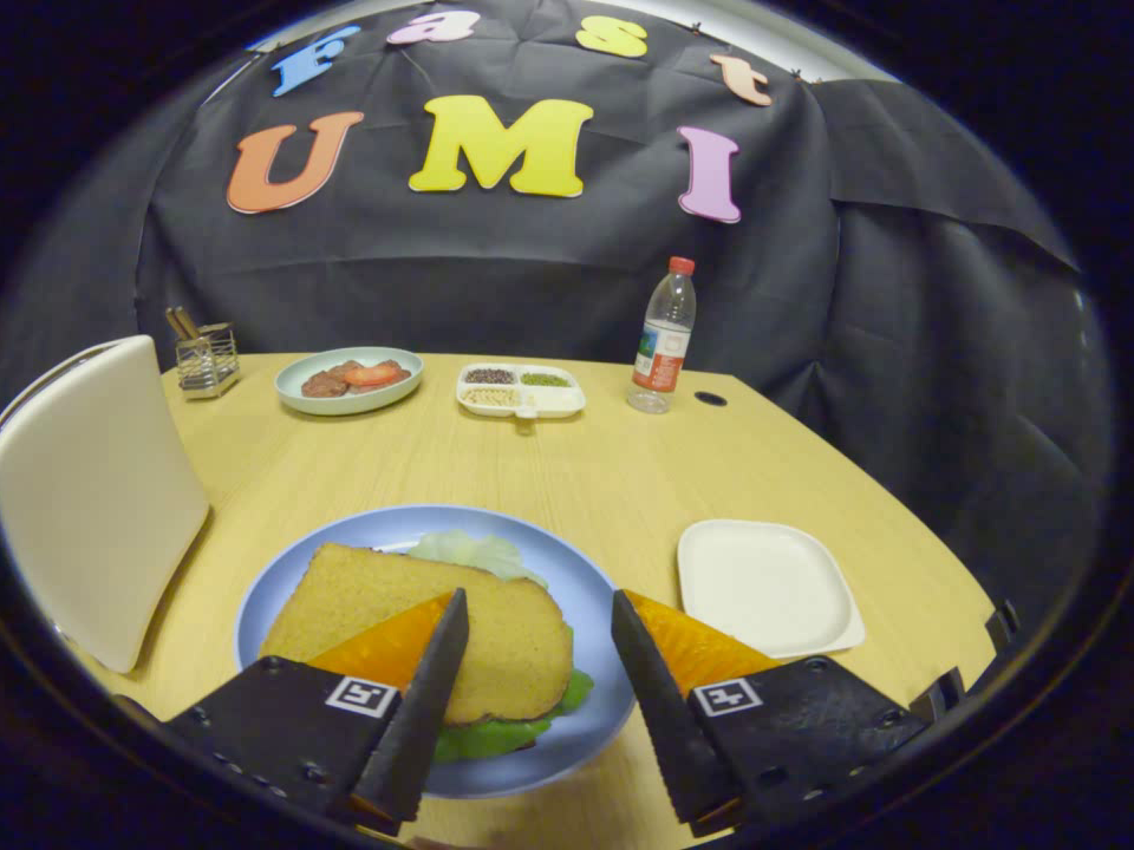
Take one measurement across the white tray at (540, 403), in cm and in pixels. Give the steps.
Real span ≈ 16.8 cm
Edge pixels: (456, 388), (582, 393)
Span in the image = sqrt((582 - 456)^2 + (393 - 388)^2) = 126 px
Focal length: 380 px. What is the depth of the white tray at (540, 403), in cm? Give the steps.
Depth = focal length * real span / span in the image = 380 * 16.8 / 126 = 50.7 cm
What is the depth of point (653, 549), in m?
0.271
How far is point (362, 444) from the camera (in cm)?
35.8
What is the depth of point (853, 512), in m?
0.326
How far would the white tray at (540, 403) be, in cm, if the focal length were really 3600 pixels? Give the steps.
Depth = focal length * real span / span in the image = 3600 * 16.8 / 126 = 480.0 cm
